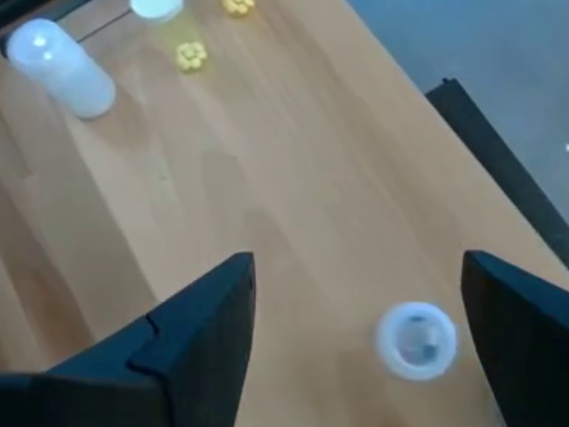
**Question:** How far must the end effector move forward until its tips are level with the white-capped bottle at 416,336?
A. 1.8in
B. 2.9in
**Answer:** B

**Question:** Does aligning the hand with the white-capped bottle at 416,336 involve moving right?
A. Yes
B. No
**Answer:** A

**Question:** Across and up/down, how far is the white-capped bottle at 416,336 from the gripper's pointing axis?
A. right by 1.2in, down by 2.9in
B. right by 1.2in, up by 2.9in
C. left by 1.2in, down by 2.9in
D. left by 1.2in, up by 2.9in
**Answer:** A

